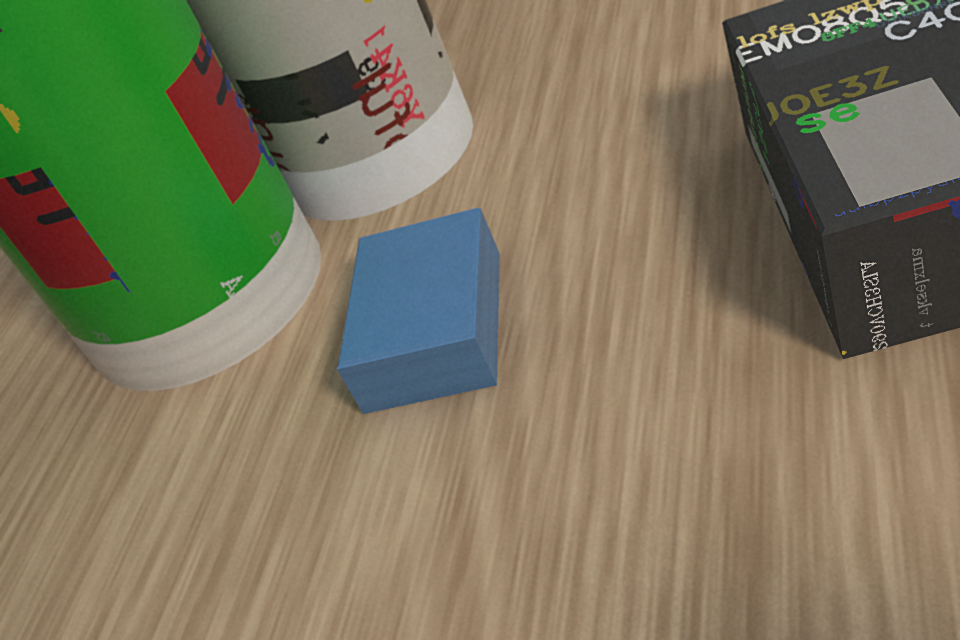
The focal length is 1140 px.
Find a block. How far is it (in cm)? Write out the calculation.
Location: (422, 313)
Endpoints: (344, 327), (498, 294)
Apparent span = sqrt((498 - 344)^2 + (327 - 294)^2) = 157 px
Physical span ≈ 3.2 cm
Distance = focal length * physical span / apparent span = 1140 * 3.2 / 157 = 23.2 cm
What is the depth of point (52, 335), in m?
0.282
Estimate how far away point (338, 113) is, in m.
0.256
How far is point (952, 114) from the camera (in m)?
0.185
